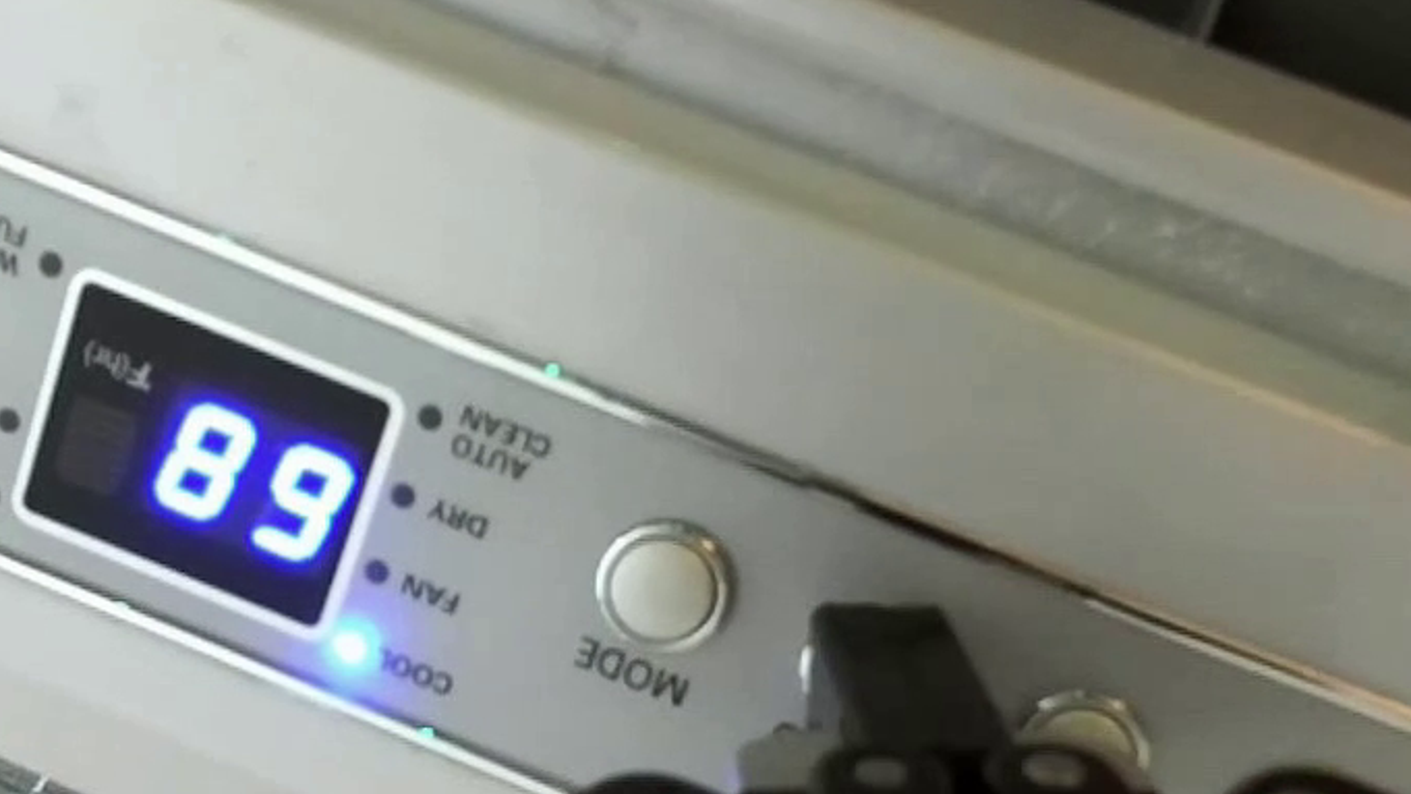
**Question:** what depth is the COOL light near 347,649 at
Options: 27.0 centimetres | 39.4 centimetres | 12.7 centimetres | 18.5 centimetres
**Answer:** 18.5 centimetres

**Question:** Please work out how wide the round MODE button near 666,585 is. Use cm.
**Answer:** 1.5 centimetres

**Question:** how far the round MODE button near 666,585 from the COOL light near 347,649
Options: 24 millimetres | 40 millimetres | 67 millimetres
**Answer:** 40 millimetres

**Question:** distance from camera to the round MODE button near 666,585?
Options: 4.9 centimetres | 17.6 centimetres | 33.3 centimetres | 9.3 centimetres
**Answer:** 17.6 centimetres

